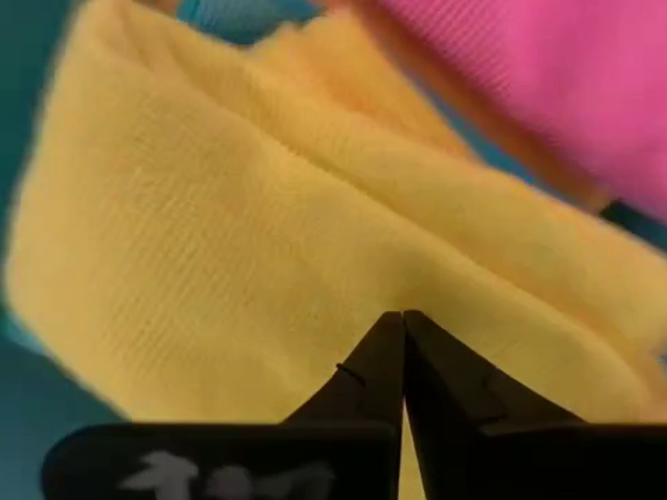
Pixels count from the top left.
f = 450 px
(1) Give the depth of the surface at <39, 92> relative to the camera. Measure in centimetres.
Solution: Estimated at 14.2 centimetres.
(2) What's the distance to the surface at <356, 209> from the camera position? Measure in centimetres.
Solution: Close to 11.0 centimetres.
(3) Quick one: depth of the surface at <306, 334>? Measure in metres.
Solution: Around 0.116 metres.
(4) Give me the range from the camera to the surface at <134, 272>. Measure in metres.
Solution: I'd say 0.115 metres.
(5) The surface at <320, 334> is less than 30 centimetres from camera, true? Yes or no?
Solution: yes
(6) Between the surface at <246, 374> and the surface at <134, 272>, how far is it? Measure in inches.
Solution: Around 1.5 inches, point to point.
